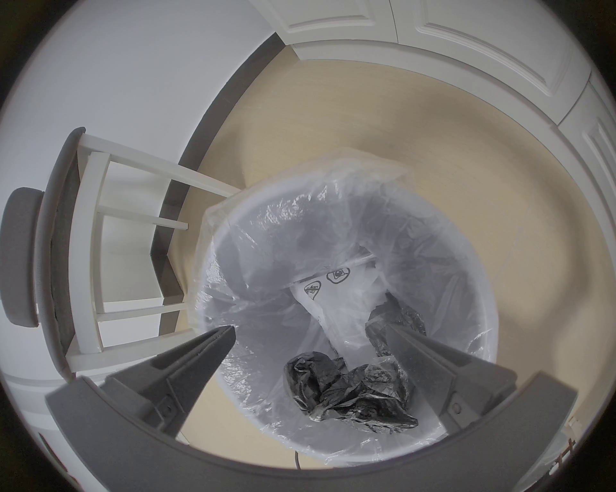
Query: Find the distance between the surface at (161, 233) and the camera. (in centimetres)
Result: 62.2 centimetres
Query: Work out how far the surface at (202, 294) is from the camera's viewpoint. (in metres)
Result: 0.127 metres
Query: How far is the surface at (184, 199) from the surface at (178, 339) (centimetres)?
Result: 65.6 centimetres
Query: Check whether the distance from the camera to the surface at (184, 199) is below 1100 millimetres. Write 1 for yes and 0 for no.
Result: 1
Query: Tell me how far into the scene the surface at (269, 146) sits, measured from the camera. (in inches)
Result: 17.2 inches
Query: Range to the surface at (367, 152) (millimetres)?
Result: 312 millimetres
